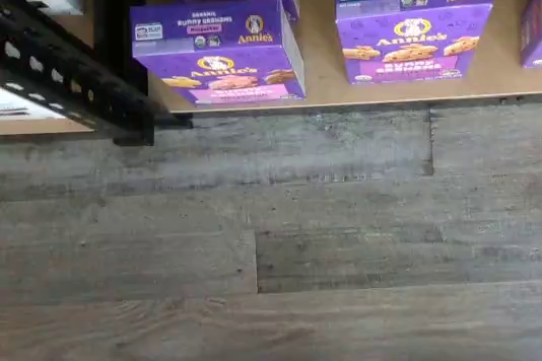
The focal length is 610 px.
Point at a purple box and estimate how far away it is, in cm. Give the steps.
Pixel: (407, 29)
Edges: (339, 31), (481, 31)
Size in the image = 481 - 339 = 142 px
True size ≈ 13.7 cm
Depth = focal length * true size / size in the image = 610 * 13.7 / 142 = 58.9 cm
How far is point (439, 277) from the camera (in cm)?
79.0
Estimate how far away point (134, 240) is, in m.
0.83
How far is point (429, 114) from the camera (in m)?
0.81
